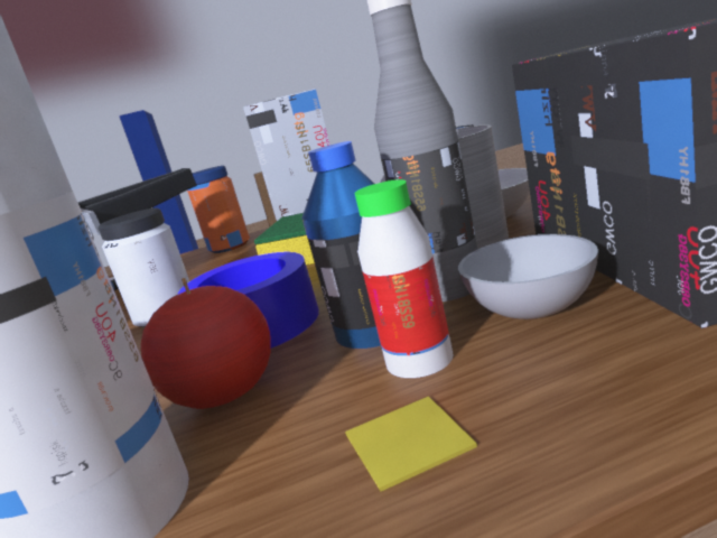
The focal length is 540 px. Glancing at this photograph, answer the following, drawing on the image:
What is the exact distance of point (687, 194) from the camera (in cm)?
28.0

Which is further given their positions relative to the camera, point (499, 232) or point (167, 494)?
point (499, 232)

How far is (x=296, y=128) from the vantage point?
0.696 metres

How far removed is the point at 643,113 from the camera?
298 millimetres

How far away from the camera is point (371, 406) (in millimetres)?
303

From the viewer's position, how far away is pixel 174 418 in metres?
0.344

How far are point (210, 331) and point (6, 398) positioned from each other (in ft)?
0.388

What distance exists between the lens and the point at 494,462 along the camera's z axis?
0.780 feet

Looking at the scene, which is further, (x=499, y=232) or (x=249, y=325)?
(x=499, y=232)

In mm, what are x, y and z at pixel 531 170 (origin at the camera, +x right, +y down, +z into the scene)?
(153, -87, 473)

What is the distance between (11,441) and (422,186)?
0.285 m

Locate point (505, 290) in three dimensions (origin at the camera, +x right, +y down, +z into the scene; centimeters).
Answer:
(9.0, 1.3, 32.9)

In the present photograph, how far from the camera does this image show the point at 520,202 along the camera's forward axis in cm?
56.5

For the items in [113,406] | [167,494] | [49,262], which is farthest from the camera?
[167,494]

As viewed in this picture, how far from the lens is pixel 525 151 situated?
475 mm

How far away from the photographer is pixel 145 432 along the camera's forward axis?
24.6 centimetres

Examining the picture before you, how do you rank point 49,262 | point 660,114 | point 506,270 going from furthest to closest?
point 506,270 → point 660,114 → point 49,262

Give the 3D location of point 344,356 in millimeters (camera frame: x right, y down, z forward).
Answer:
(-10, 60, 368)

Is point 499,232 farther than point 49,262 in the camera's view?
Yes

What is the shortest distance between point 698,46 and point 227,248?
615mm

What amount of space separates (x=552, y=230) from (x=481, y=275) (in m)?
0.110

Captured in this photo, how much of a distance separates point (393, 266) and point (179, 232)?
6.840 feet

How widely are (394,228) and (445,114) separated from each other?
0.128 m
